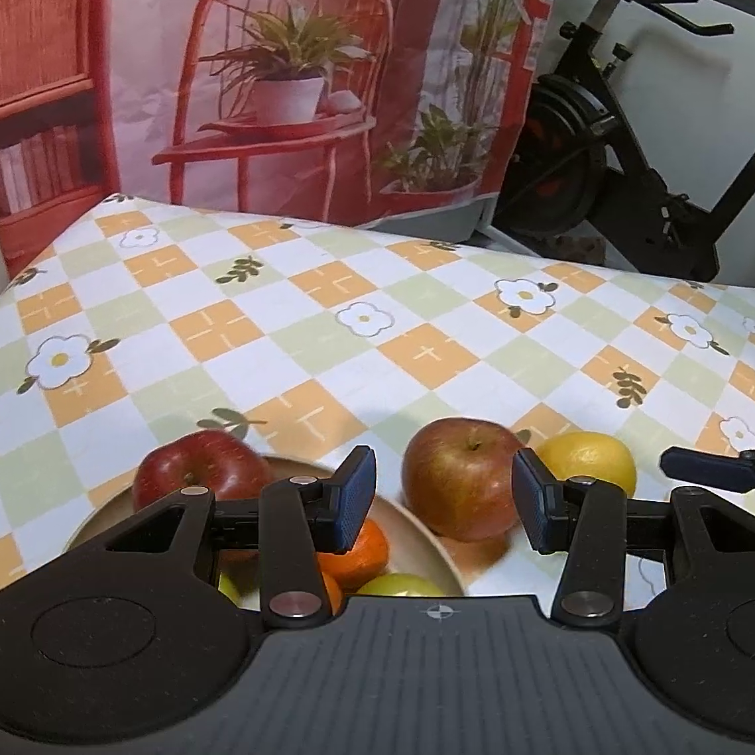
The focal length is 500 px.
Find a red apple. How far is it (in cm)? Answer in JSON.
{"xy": [456, 463], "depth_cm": 22.1}
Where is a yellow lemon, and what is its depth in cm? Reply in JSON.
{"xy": [570, 454], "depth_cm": 24.7}
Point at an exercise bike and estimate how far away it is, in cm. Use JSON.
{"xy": [563, 181], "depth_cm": 133.0}
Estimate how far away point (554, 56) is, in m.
1.225
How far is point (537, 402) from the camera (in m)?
0.341
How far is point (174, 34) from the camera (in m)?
0.532
